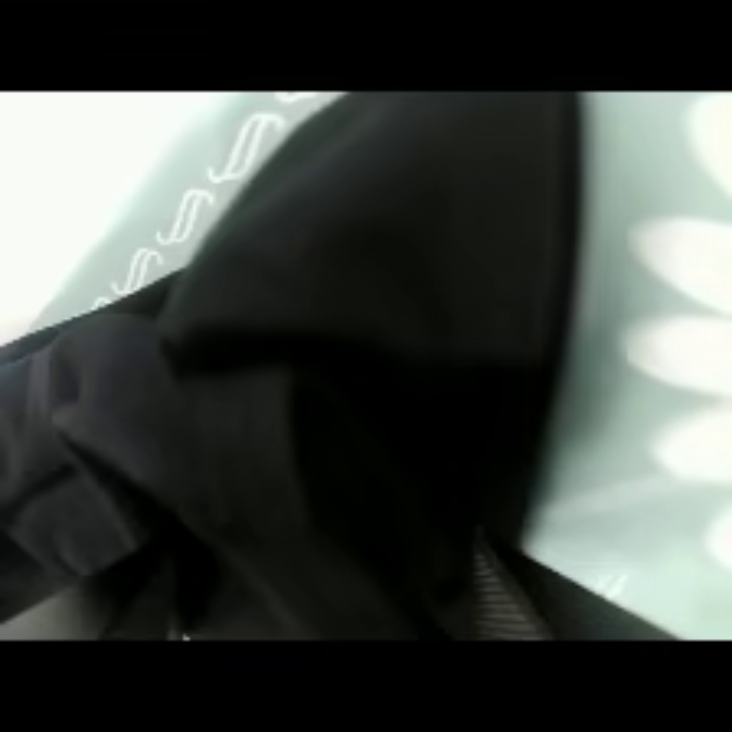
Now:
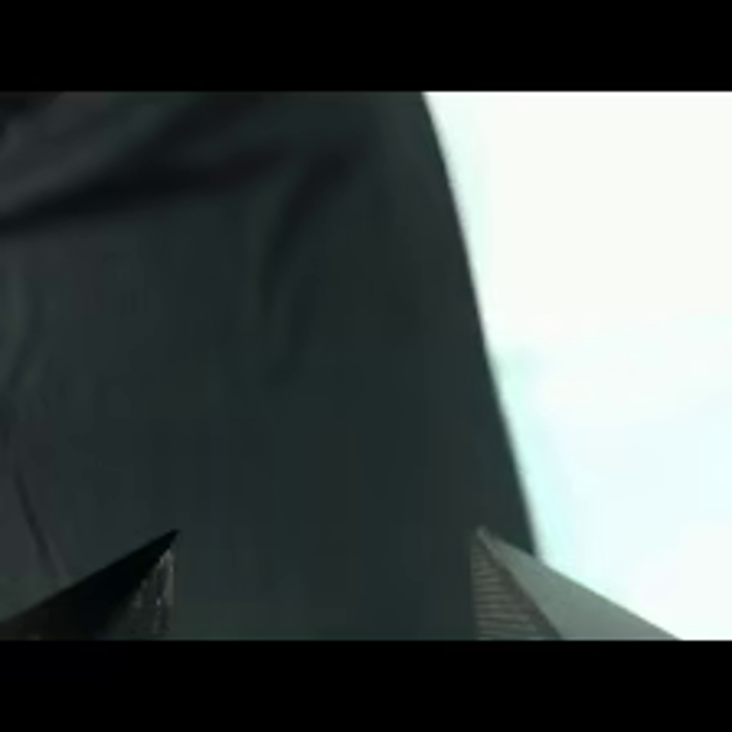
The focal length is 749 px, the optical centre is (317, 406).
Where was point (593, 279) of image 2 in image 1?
out of view
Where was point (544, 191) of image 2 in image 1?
out of view
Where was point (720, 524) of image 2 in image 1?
out of view
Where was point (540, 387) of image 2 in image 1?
out of view
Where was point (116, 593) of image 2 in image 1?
on the gripper
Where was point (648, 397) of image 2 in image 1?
out of view
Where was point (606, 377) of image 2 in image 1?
out of view
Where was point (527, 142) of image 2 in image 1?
out of view
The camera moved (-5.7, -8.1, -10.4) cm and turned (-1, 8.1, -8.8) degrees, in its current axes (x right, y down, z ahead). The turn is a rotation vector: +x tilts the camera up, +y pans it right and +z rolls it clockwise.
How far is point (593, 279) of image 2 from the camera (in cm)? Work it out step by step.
Match in image 1: out of view, so can't triangulate
Depth by eye ~ 24.1 cm
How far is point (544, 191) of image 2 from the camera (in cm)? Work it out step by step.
Match in image 1: out of view, so can't triangulate
Depth by eye ~ 24.3 cm
